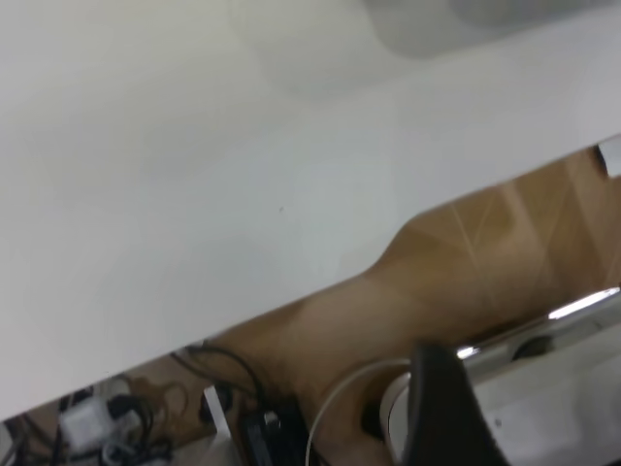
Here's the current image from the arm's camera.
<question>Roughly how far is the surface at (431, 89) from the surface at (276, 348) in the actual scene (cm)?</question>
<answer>60.3 centimeters</answer>
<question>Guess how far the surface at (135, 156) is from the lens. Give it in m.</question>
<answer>0.437 meters</answer>
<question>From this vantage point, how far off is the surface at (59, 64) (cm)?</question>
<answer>44.1 centimeters</answer>
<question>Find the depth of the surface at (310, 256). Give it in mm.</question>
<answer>435 millimeters</answer>
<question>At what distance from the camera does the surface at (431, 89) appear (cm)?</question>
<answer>45.3 centimeters</answer>
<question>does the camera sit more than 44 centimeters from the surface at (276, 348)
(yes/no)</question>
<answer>Yes</answer>
